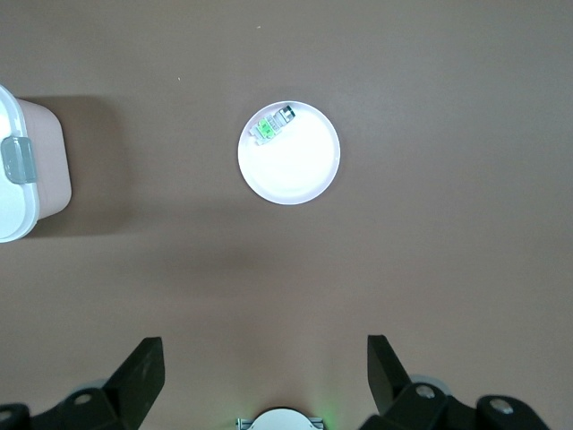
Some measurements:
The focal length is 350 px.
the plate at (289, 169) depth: 646 mm
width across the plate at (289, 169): 185 mm
